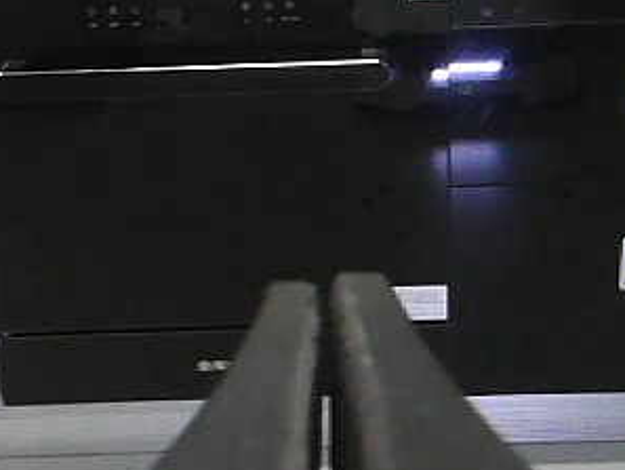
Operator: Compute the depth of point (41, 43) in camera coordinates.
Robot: around 1.16 m
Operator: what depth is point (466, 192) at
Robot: around 1.25 m
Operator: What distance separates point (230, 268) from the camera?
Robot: around 1.30 m
